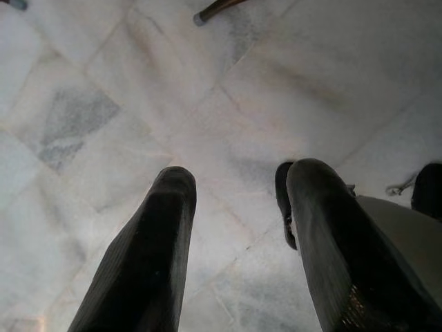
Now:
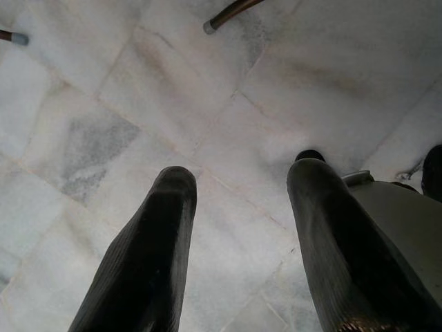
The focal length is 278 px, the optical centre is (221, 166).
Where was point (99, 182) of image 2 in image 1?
[74, 154]
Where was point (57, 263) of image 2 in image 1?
[24, 226]
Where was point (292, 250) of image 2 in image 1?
[248, 248]
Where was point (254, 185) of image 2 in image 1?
[221, 178]
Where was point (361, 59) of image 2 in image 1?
[341, 71]
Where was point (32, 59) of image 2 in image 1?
[28, 25]
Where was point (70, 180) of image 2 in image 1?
[48, 147]
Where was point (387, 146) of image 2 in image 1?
[355, 160]
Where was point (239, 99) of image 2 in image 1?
[219, 93]
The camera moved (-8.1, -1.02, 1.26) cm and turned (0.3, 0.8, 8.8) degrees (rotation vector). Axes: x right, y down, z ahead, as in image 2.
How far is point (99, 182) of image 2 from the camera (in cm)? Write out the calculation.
Same point in image 1: (74, 154)
Lens distortion: small
With the camera's turn undone = (74, 154) rotated by (-0.3, -0.8, -8.8) degrees = (69, 178)
Shift in x = 69 - 99 = -30 px
Pixels from centre = 69 - 221 = -152 px
Depth = (focal length * move right - pixels from centre * move ahead) / shift = (278 * (-8.1) - (-152) * 1.26) / (-30) = (-2251.8 - (-191.52)) / (-30) = -2060.28 / (-30) = 68.7 cm
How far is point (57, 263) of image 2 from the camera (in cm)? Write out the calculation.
Same point in image 1: (24, 226)
Lens distortion: small
With the camera's turn undone = (24, 226) rotated by (-0.3, -0.8, -8.8) degrees = (30, 258)
Shift in x = 30 - 57 = -27 px
Pixels from centre = 30 - 221 = -191 px
Depth = (focal length * move right - pixels from centre * move ahead) / shift = (278 * (-8.1) - (-191) * 1.26) / (-27) = (-2251.8 - (-240.66)) / (-27) = -2011.14 / (-27) = 74.5 cm
